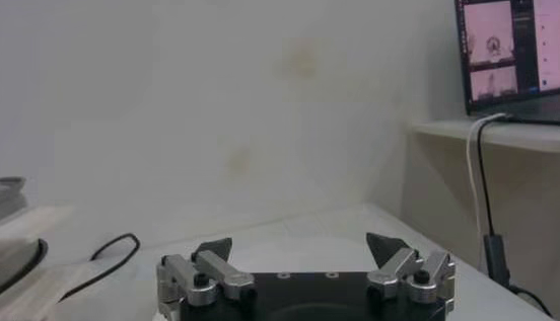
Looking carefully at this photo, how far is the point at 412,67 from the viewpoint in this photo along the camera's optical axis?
760 mm

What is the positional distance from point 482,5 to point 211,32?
54.7 cm

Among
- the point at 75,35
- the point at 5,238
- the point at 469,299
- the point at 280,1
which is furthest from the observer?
the point at 280,1

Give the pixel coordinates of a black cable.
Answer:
(115,267)

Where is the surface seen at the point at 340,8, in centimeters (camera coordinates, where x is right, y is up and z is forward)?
(12.6, 31.8, 69.9)

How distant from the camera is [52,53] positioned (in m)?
0.594

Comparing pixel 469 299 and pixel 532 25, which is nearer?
pixel 469 299

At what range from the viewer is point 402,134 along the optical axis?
78.3cm

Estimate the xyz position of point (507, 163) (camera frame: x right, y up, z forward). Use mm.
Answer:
(557, -8, 803)

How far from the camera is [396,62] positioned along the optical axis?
749mm

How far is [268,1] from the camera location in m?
0.661

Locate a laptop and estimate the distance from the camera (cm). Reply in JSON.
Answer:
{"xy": [531, 38], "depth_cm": 69.9}

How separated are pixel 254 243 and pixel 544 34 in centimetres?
75.2

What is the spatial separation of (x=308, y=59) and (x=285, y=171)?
243 mm

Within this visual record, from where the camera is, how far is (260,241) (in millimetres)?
633

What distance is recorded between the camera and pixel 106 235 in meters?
0.664

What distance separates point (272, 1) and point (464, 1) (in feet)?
1.253

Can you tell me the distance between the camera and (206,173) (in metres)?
0.690

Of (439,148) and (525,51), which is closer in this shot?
(525,51)
